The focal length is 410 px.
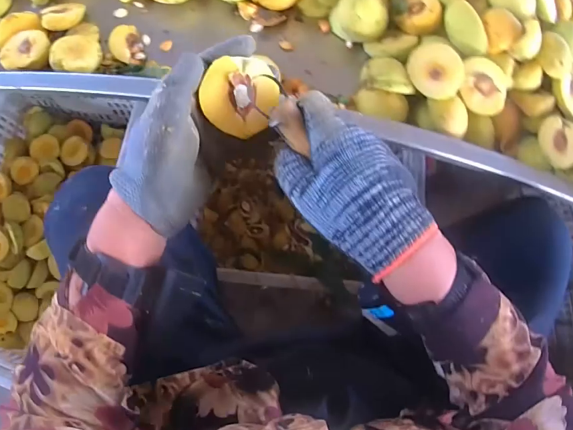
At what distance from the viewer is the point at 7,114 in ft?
2.186

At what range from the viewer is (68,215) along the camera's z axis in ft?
1.137

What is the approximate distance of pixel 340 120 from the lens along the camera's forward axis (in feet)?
0.923

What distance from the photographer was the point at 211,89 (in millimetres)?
290

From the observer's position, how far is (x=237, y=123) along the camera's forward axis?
0.303 m

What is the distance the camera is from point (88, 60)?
0.400 metres

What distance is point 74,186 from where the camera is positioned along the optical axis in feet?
1.183

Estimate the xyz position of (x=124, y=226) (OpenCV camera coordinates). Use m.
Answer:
(-0.111, 0.007, 0.267)

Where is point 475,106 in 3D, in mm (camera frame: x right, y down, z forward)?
(221, -122, 422)

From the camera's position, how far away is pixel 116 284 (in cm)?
26.8

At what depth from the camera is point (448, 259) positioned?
276mm
